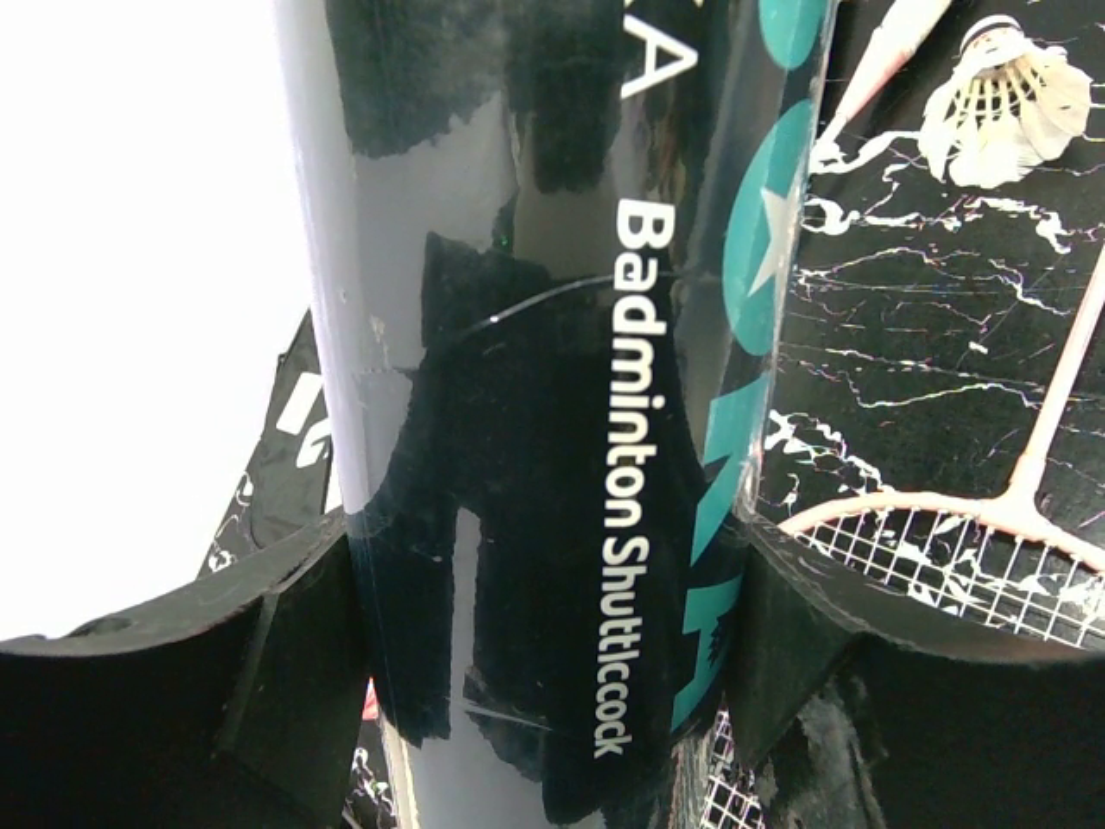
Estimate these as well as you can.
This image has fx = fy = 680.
> Would a person carrying the dark BOKA tube over to the shuttlecock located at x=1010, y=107 have to move it toward the right or the left side of the photo?
right
> Would the shuttlecock be too wide for fingers opened to 0.03 m? Yes or no?
yes
> To end up at the dark BOKA tube, does the shuttlecock have to move farther from the camera or closer to it?
closer
